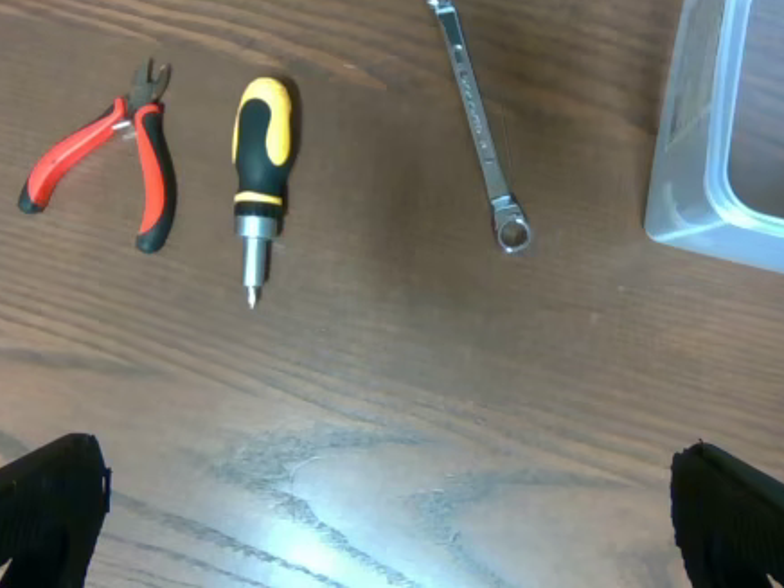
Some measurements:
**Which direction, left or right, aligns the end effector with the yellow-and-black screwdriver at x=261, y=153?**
I'd say left.

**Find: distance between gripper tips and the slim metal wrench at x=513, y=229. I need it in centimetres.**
About 23.6 cm.

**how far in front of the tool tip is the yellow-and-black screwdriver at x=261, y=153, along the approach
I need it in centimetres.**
That'd be 22.3 cm.

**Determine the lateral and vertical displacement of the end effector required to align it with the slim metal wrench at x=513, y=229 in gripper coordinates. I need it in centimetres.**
It's 6.6 cm to the right and 4.9 cm down.

